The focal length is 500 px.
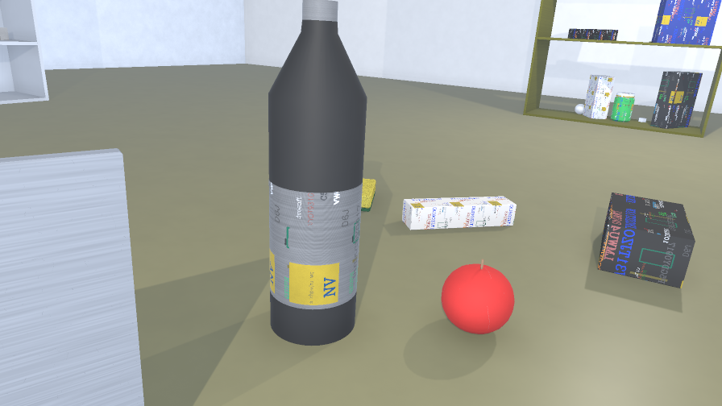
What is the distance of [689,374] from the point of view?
466 millimetres

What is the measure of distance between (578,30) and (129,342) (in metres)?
2.08

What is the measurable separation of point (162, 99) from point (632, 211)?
174.0cm

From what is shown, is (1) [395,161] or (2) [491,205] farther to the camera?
(1) [395,161]

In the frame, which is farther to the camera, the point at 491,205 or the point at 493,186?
the point at 493,186

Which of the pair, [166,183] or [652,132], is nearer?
[166,183]

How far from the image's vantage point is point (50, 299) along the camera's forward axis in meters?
0.25

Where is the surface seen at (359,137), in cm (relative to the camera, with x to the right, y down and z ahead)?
(-0.1, -5.8, 43.5)

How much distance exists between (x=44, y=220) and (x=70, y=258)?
0.02 meters

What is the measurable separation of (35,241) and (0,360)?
6.6 centimetres

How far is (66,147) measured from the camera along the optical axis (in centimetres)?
114.7

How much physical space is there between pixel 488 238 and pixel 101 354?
588 millimetres

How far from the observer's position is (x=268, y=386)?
0.42 m

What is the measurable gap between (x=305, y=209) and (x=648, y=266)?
47.5 centimetres

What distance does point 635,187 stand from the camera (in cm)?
107.7

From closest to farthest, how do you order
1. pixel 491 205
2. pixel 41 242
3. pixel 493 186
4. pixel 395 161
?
pixel 41 242 < pixel 491 205 < pixel 493 186 < pixel 395 161

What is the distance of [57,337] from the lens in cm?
25.8

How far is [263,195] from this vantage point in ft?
2.94

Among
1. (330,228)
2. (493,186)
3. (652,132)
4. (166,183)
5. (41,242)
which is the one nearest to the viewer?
(41,242)

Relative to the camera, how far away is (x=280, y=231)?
450mm

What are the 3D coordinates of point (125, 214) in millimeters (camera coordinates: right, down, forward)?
(-121, 6, 254)

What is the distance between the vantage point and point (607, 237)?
25.79 inches

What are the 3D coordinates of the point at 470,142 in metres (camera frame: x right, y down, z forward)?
(0.320, -0.178, 1.451)
